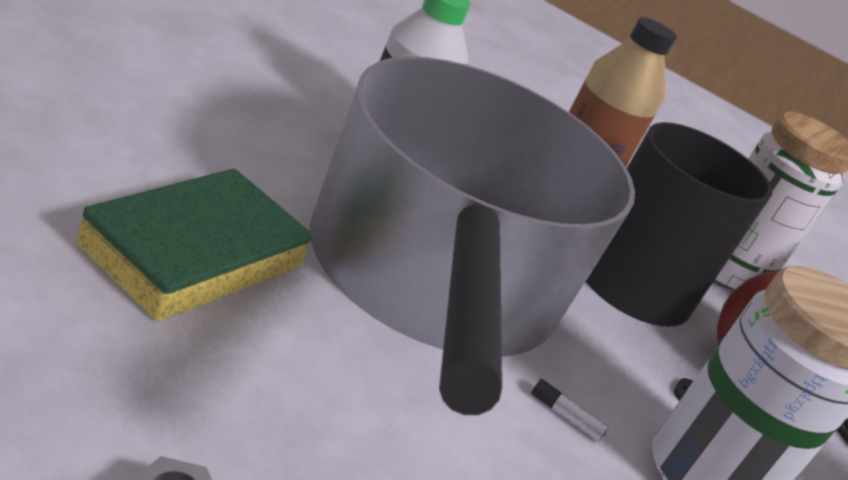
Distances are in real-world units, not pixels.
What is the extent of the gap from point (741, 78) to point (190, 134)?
3.49 meters

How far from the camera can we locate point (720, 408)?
0.49m

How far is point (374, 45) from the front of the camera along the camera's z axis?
2.797ft

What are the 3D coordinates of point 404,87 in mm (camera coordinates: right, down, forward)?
(-12, -95, 623)

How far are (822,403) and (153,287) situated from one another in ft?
1.05

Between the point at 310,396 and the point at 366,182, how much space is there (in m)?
0.12

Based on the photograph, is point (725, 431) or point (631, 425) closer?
point (725, 431)

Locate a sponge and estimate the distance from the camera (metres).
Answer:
(192, 241), 0.506 metres

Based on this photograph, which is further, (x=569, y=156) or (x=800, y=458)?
(x=569, y=156)

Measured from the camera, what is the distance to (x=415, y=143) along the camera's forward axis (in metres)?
0.66

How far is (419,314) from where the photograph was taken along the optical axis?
0.54 metres

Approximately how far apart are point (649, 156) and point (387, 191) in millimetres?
191

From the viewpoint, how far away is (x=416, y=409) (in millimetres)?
504

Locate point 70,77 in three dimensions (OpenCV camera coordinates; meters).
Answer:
(-0.223, -0.102, 0.633)

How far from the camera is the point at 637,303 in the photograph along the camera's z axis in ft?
2.12

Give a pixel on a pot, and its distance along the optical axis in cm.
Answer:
[417, 216], 51.3 cm

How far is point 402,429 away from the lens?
0.49m

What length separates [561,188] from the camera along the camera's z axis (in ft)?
2.11
